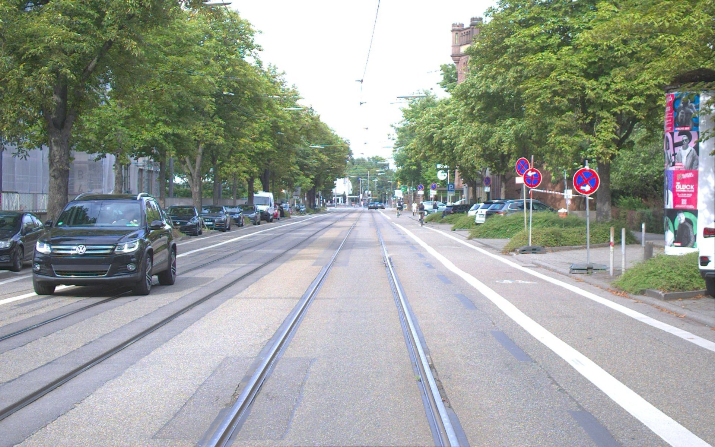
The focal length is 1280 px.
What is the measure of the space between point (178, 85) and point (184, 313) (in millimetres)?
28891

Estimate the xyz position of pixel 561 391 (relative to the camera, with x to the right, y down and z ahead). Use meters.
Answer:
(1.70, 1.40, 10.47)

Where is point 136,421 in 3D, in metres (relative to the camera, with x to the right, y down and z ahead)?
(-1.49, 1.37, 8.68)

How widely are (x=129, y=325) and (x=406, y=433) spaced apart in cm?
772

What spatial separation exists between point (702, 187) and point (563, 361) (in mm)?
16152

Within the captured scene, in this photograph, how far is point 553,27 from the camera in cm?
4151

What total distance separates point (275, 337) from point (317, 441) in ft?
20.3

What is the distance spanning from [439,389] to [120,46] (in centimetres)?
2661

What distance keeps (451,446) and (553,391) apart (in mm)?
2679

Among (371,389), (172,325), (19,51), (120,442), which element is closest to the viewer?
(120,442)

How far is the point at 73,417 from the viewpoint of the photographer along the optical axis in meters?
8.87

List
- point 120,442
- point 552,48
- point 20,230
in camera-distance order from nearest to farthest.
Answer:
point 120,442
point 20,230
point 552,48

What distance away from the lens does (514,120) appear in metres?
68.5

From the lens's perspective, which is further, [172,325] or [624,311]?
[624,311]

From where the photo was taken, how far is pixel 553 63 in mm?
40245

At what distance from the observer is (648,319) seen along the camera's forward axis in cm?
1744

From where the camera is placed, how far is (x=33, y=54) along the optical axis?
32.3 m

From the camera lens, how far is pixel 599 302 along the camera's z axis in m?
20.4

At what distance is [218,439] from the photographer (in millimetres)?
8133

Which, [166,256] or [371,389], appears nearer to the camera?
[371,389]

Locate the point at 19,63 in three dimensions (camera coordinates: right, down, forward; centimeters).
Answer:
(-809, -373, 3074)

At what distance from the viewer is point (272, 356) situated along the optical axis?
12.4 metres
